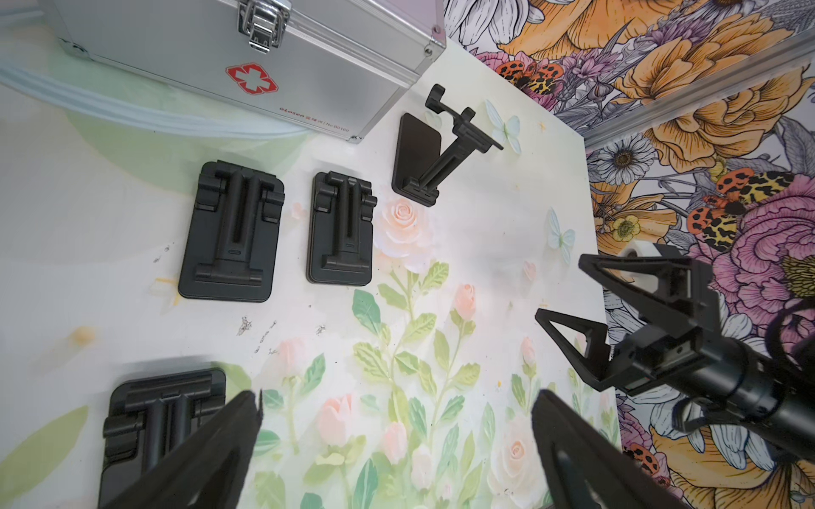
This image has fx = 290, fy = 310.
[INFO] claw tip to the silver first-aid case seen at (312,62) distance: 24.8 centimeters.
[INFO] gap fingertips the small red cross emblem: 27.4 centimeters.
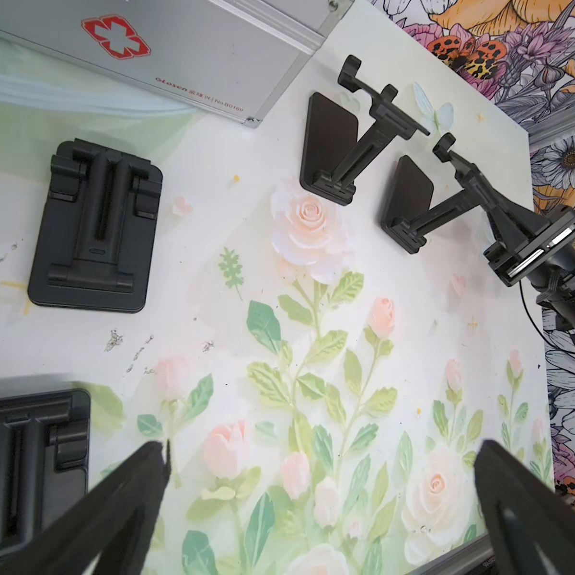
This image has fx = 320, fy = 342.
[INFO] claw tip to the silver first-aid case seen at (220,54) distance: 26.8 centimeters.
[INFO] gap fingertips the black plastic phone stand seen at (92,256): 21.3 centimeters.
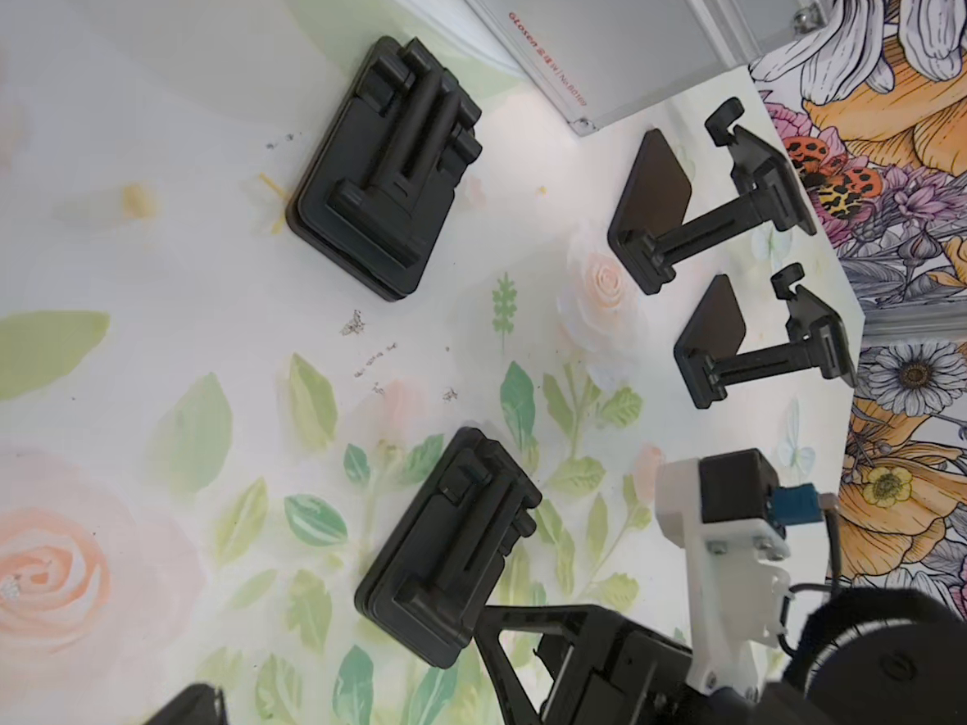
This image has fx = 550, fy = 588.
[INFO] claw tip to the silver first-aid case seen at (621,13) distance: 33.8 centimeters.
